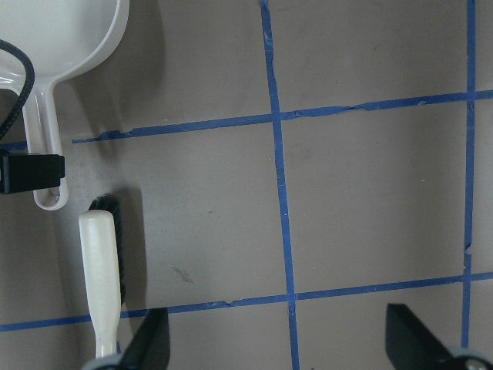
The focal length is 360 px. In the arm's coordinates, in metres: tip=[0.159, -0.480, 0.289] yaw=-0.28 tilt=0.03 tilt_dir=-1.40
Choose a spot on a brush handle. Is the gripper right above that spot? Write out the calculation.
Brush handle: at (96, 223)
Going straight down, the gripper lands at: (255, 199)
Error right in the image ≈ -0.178 m
Error up in the image ≈ -0.013 m
Image right, in the arm's axes = (cos(yaw), sin(yaw)) = (cos(-0.28), sin(-0.28)) = (0.961, -0.276)
Image up, in the arm's axes = (-sin(yaw), cos(yaw)) = (0.276, 0.961)
Move = error right * image right + error up * image up = -0.178 * (0.961, -0.276) + (-0.013) * (0.276, 0.961) = (-0.175, 0.037) m
New position = tip + move = (0.159, -0.480) + (-0.175, 0.037) = (-0.016, -0.443) m
Length of the move = sqrt((-0.175)^2 + 0.037^2) = 0.179 m
Lined up (within 0.02 m)? 0.179 >= 0.02, so no
